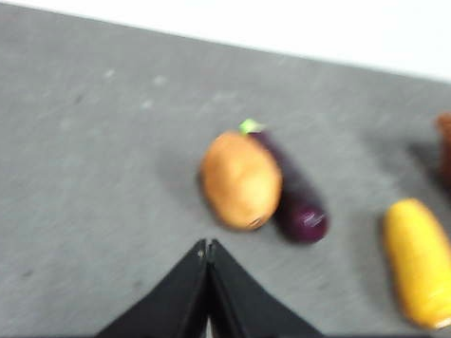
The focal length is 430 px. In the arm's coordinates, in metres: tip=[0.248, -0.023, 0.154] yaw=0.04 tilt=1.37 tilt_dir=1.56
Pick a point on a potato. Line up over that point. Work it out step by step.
Potato: pixel (240, 180)
Going straight down, the gripper lands: below the image
Error right in the image ≈ 0.049 m
Error up in the image ≈ 0.189 m
Image right, in the arm's axes = (cos(yaw), sin(yaw)) = (cos(0.04), sin(0.04)) = (0.999, 0.040)
Image up, in the arm's axes = (-sin(yaw), cos(yaw)) = (-0.040, 0.999)
Move = error right * image right + error up * image up = 0.049 * (0.999, 0.040) + 0.189 * (-0.040, 0.999) = (0.041, 0.191) m
Goal = tip + move = (0.248, -0.023) + (0.041, 0.191) = (0.289, 0.168) m
Length of the move = sqrt(0.041^2 + 0.191^2) = 0.195 m
Lined up already (within 0.02 m)? 0.195 >= 0.02, so no
